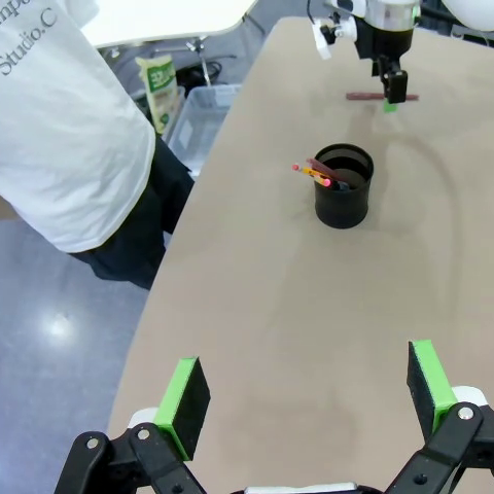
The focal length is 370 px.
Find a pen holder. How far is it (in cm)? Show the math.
Position in the image: (339, 208)
Edge pixels: (344, 144), (344, 227)
Apparent size = 227 − 144 = 83 px
Actual size ≈ 12.2 cm
Distance from the camera = focal length × actual size ÷ apparent size = 370 × 12.2 ÷ 83 = 54.4 cm
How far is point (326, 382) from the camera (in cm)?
46.7
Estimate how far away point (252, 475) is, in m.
0.422
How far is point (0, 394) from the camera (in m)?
1.402
